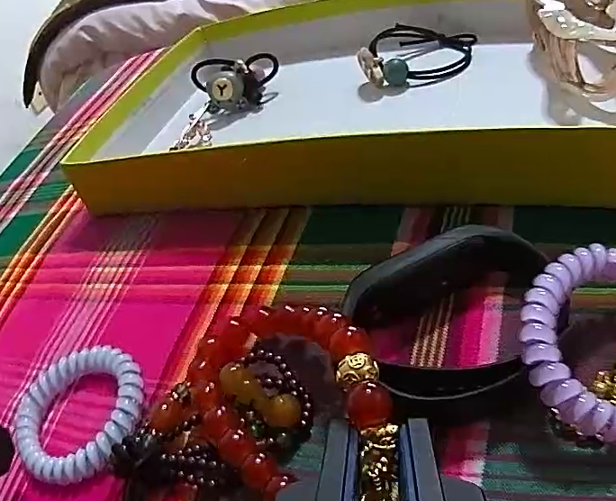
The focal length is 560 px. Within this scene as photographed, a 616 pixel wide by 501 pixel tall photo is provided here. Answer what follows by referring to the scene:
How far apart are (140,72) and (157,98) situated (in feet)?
0.42

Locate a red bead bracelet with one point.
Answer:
[323, 333]

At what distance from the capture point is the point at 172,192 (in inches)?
9.20

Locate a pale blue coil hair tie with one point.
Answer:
[77,414]

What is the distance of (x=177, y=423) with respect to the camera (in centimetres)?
14.8

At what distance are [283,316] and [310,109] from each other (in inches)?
5.72

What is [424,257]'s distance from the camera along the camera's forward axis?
153 millimetres

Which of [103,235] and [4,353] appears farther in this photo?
[103,235]

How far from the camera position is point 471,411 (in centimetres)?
13.1

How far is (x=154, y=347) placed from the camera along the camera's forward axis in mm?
188

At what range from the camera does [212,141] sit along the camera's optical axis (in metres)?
0.28

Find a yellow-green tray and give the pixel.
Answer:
(404, 167)

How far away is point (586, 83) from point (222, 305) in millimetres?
166

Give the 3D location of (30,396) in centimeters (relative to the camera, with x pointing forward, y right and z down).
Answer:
(18.1, -10.4, 5.1)

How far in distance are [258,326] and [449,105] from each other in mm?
138

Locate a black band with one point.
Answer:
(449, 270)

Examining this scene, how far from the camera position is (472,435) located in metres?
0.13

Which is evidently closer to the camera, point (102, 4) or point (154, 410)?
point (154, 410)

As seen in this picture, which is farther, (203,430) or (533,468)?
(203,430)

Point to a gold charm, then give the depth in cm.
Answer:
(379, 475), 11.3 cm

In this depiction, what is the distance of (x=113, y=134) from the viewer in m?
0.28

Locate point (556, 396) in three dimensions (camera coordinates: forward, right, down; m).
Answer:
(0.109, 0.054, 0.032)

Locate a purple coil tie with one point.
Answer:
(609,356)
